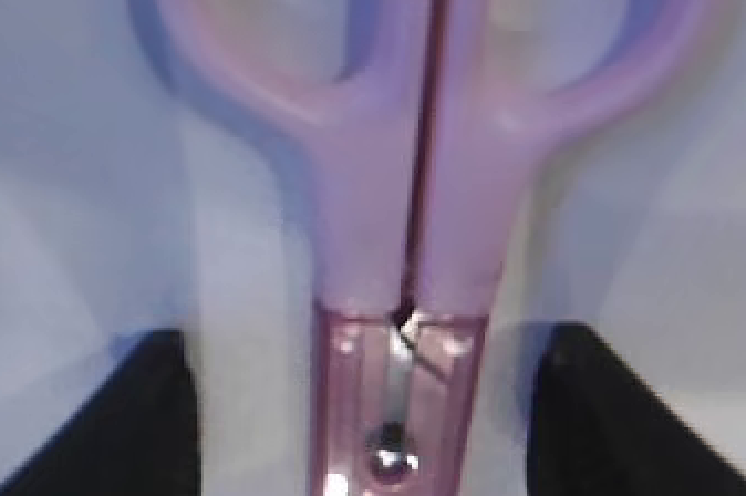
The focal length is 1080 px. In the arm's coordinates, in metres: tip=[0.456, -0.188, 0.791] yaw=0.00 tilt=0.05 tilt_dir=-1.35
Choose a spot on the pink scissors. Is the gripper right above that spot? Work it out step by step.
Pink scissors: at (410, 218)
Where the gripper would land: (358, 359)
Offset right in the image ~ 0.005 m
Offset up in the image ~ 0.019 m
Image right, in the arm's axes = (cos(yaw), sin(yaw)) = (cos(0.00), sin(0.00)) = (1.000, 0.000)
Image up, in the arm's axes = (-sin(yaw), cos(yaw)) = (0.000, 1.000)
Move = offset right * image right + offset up * image up = 0.005 * (1.000, 0.000) + 0.019 * (0.000, 1.000) = (0.005, 0.019) m
Goal = tip + move = (0.456, -0.188) + (0.005, 0.019) = (0.461, -0.169) m
Length of the move = sqrt(0.005**2 + 0.019**2) = 0.01965 m
Lined up (within 0.02 m)? 0.01965 < 0.02, so yes
